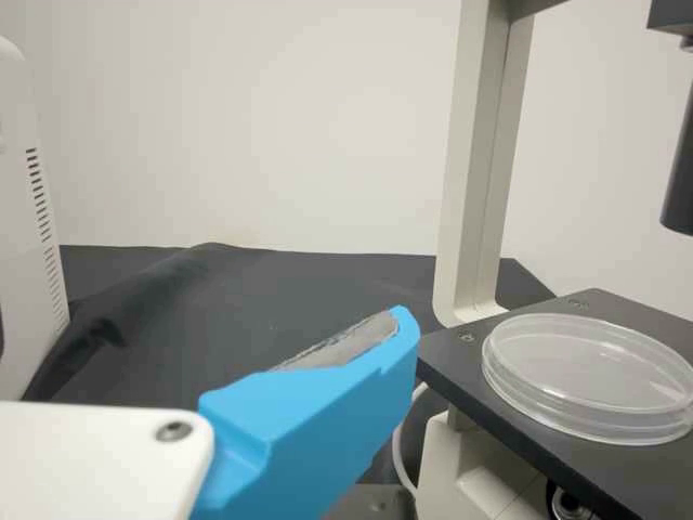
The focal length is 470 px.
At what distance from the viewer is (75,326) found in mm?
567

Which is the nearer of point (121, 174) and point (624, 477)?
point (624, 477)

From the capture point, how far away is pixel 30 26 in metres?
0.774

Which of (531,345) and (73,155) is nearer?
(531,345)

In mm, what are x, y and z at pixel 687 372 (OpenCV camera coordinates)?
(157, 51, 217)

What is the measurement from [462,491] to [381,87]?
64.1cm

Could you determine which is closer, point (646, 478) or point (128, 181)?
point (646, 478)

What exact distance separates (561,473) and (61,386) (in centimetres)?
48.9

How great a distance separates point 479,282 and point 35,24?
0.845 m

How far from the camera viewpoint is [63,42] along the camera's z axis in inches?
30.67

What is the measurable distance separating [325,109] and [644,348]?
2.116 feet

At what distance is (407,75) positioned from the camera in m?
0.754

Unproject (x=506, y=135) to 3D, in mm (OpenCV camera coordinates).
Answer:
(101, -77, 292)

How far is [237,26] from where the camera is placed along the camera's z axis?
75.3cm

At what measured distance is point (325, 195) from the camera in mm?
830

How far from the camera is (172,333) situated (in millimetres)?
583

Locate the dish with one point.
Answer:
(590, 374)

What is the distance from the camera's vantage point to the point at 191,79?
785 mm
